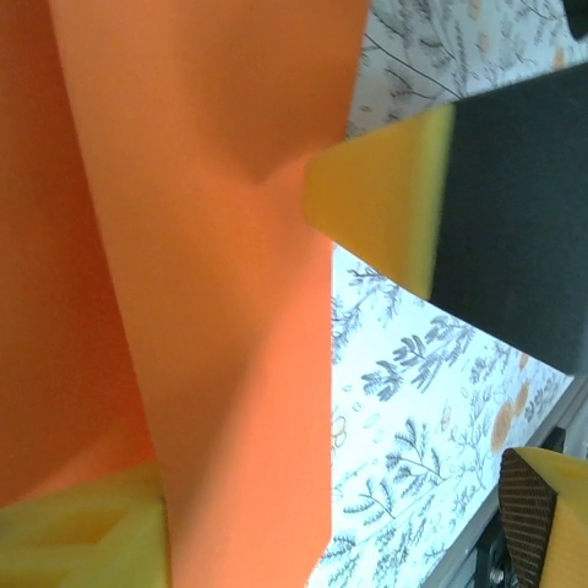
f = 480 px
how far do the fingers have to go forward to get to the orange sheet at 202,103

4.6 centimetres

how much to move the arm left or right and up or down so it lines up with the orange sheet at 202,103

Left 3.6 centimetres and up 6.4 centimetres

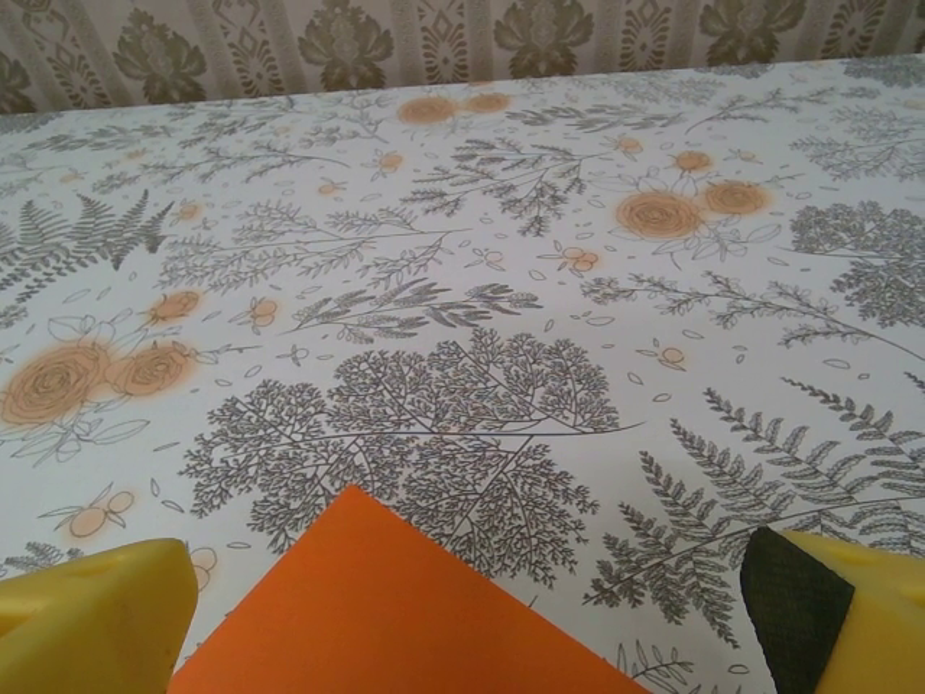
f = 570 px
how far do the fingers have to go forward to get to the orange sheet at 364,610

4.5 centimetres

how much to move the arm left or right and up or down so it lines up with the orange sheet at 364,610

Left 3.0 centimetres and down 6.5 centimetres

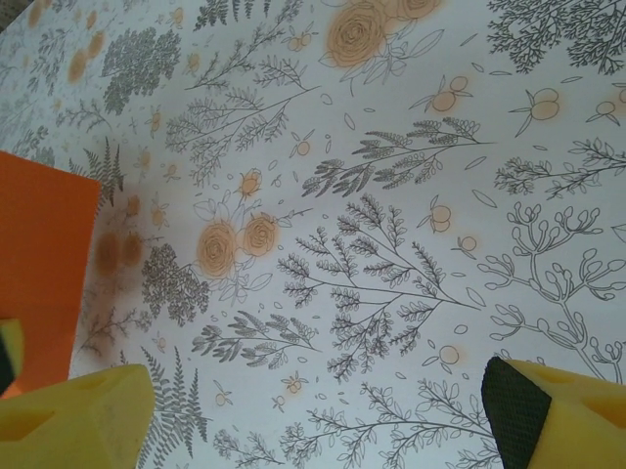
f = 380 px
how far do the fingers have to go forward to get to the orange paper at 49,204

19.0 centimetres

